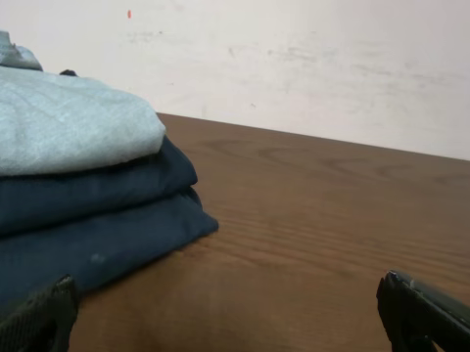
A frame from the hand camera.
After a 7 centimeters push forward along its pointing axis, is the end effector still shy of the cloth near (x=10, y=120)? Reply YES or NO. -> YES
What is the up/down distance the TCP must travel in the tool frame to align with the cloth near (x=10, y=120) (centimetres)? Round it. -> up: 2
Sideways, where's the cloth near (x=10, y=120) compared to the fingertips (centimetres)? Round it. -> left: 13
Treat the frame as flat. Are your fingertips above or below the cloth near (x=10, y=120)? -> below
